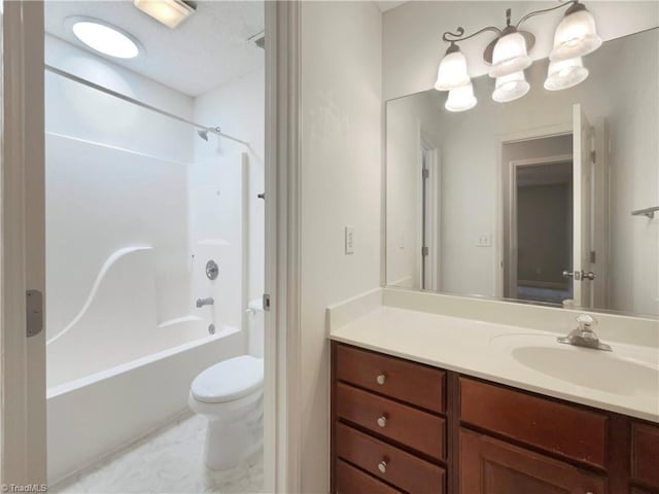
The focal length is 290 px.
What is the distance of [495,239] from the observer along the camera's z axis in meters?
1.39

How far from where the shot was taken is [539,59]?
124 cm

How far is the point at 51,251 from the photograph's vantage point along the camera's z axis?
1.85m

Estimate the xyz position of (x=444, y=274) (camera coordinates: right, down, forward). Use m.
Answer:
(0.60, 0.14, 1.50)

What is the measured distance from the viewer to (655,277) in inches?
41.8

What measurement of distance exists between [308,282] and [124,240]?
1.87 m

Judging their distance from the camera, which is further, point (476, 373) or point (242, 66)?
point (242, 66)

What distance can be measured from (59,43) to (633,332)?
11.4ft

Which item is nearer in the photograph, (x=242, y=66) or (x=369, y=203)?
(x=369, y=203)

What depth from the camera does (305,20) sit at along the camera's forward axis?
1.03 meters

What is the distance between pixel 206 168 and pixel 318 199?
171 centimetres

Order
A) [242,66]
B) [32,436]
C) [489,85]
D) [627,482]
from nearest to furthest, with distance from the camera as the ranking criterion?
[32,436] < [627,482] < [489,85] < [242,66]

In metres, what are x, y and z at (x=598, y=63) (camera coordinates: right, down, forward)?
(1.07, -0.73, 1.14)

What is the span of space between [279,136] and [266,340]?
0.74m

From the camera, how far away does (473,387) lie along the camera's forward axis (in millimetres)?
885

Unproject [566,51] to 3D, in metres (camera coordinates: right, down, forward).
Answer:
(0.94, -0.77, 1.13)

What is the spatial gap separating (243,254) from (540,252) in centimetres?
184

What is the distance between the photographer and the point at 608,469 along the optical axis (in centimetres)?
72

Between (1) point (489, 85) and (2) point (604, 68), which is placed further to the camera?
(1) point (489, 85)

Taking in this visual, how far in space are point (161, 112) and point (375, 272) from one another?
1.76 metres

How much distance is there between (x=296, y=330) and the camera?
1.02m

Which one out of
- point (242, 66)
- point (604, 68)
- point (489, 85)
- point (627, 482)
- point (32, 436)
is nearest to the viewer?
point (32, 436)

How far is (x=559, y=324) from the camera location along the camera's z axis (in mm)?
1182
